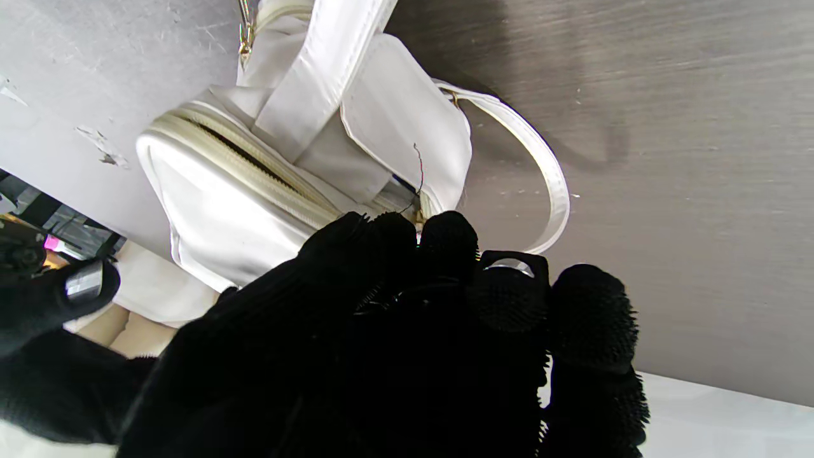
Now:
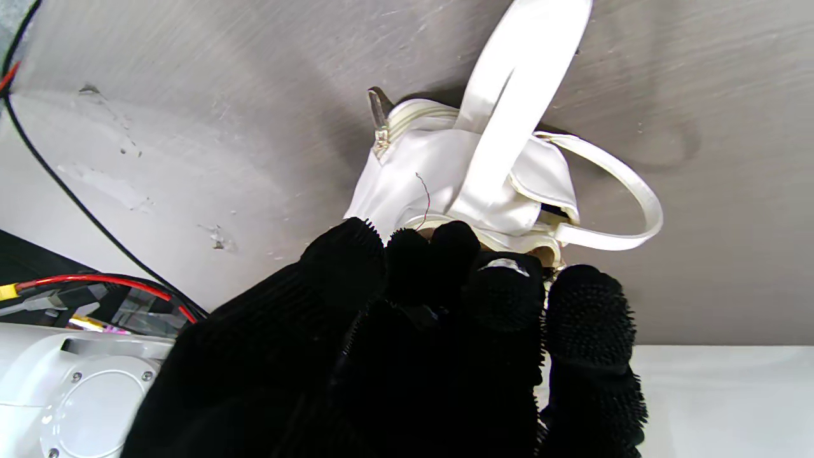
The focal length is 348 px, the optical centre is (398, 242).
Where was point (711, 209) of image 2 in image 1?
[636, 226]
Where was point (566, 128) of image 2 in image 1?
[476, 79]
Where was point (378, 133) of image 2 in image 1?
[240, 36]
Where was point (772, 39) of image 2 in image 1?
out of view
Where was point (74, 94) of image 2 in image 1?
out of view
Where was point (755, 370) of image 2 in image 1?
[651, 401]
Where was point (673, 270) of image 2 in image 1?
hidden
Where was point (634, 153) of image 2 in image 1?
[556, 134]
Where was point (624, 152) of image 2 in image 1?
[544, 129]
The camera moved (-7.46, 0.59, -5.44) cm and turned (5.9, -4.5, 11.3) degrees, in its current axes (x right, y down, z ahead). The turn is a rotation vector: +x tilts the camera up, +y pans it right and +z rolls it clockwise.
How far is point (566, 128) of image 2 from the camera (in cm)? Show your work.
In image 1: (476, 79)
Lens distortion: small
With the camera's turn undone = (476, 79) rotated by (-5.9, 4.5, -11.3) degrees = (472, 104)
Shift in x = 472 - 566 = -94 px
Pixels from centre = 472 - 398 = 74 px
Depth = (focal length * move right - pixels from centre * move ahead) / shift = (348 * (-7.46) - 74 * (-5.44)) / (-94) = (-2596.08 - (-402.56)) / (-94) = -2193.52 / (-94) = 23.3 cm
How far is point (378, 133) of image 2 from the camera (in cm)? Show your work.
In image 1: (240, 36)
Lens distortion: small
With the camera's turn undone = (240, 36) rotated by (-5.9, 4.5, -11.3) degrees = (248, 116)
Shift in x = 248 - 378 = -130 px
Pixels from centre = 248 - 398 = -150 px
Depth = (focal length * move right - pixels from centre * move ahead) / shift = (348 * (-7.46) - (-150) * (-5.44)) / (-130) = (-2596.08 - 816) / (-130) = -3412.08 / (-130) = 26.2 cm
